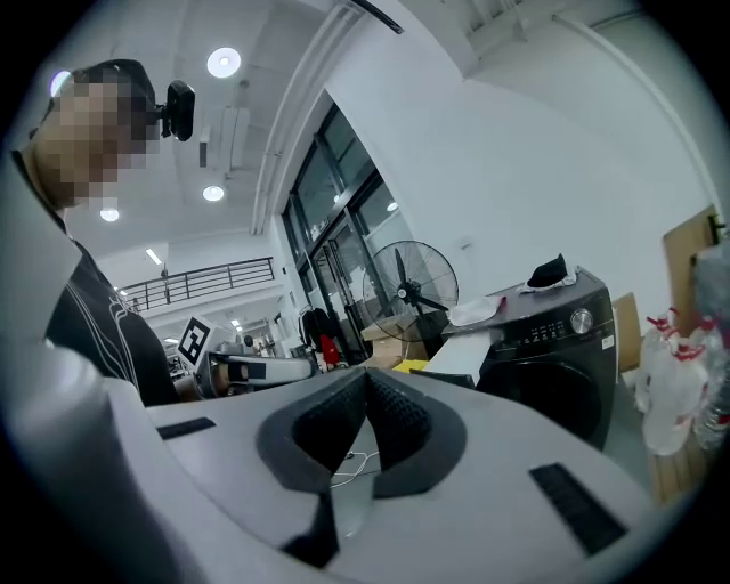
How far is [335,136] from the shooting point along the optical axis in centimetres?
271.4

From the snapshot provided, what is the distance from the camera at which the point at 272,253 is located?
5761mm

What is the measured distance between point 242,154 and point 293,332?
205.45 inches

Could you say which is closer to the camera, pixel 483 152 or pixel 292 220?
pixel 483 152

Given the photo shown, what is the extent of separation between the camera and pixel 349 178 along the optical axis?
8.726 ft

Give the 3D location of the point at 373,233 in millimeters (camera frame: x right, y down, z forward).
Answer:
(107, -753, 2422)

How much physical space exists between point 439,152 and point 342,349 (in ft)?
11.995

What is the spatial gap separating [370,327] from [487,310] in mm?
1585

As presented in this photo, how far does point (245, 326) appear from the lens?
16.330 feet

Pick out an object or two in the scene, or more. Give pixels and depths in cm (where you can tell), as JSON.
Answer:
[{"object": "drawer", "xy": [465, 355], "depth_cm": 49.2}, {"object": "machine", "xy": [553, 348]}]

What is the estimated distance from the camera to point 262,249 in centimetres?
568.6

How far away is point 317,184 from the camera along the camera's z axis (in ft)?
11.264

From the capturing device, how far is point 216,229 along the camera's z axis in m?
4.834

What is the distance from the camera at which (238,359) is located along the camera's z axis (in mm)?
175

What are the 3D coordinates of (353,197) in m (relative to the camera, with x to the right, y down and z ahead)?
(-0.197, -1.322, 2.433)

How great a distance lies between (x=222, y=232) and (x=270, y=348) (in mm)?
4423

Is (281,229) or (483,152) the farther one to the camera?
(281,229)

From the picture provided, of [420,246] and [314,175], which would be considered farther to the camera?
[314,175]
